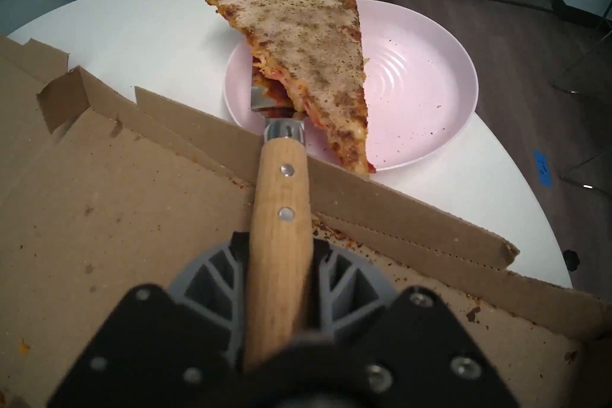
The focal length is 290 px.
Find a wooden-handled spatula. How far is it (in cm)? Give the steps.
Pixel: (278, 190)
Edges: (252, 218), (310, 219)
Size in pixels = √((310 − 252)² + (219 − 218)²) = 58 px
Physical size ≈ 2.5 cm
Depth = focal length × physical size / size in pixels = 290 × 2.5 / 58 = 12.5 cm
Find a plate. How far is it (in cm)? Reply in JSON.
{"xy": [419, 83], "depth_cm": 21.7}
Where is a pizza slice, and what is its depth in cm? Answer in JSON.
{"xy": [300, 32], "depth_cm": 21.1}
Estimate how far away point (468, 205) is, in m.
0.170
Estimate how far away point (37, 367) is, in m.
0.126
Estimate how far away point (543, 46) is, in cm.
127.5
